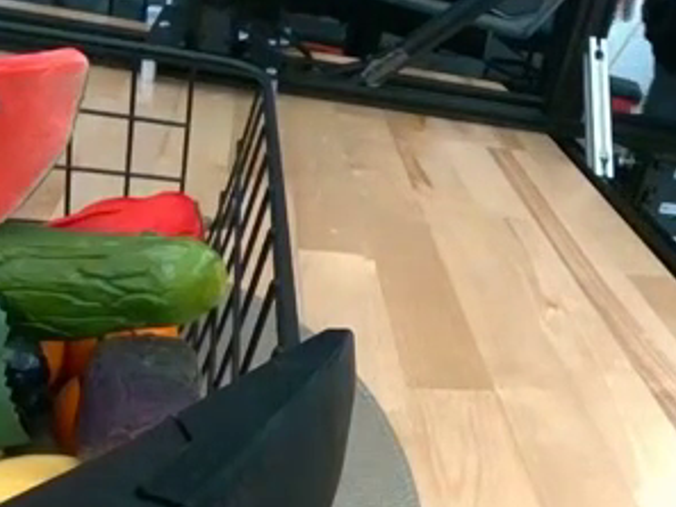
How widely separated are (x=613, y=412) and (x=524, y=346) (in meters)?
0.066

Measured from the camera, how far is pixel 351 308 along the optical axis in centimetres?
42.3

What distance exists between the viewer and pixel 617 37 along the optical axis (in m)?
0.856

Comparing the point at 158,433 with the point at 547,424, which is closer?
the point at 158,433

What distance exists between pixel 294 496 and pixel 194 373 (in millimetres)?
202

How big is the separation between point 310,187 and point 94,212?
0.814 ft

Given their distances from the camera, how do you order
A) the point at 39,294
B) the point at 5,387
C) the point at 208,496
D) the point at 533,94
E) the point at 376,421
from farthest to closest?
the point at 533,94, the point at 376,421, the point at 39,294, the point at 5,387, the point at 208,496

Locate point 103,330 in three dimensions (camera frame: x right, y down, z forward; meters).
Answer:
(-0.081, 0.027, 0.281)

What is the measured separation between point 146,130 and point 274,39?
0.221 m

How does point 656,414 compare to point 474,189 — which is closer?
point 656,414

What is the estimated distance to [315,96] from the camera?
2.588ft

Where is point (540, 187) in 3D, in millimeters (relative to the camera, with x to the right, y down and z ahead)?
(187, -61, 656)

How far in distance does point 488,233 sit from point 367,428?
26.0cm

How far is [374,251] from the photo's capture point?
1.624 ft

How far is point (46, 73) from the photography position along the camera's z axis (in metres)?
0.256

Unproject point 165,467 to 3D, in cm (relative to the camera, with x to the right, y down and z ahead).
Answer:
(-1.5, 1.9, 6.9)

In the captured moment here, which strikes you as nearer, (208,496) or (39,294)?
(208,496)

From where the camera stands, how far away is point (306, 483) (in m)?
0.086

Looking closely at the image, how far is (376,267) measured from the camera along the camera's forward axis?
47.5 cm

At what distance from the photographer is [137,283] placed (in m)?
0.270

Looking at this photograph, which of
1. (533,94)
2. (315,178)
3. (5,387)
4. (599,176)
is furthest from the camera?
(533,94)

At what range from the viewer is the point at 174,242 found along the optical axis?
27.9 centimetres

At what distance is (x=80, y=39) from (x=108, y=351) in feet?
1.669
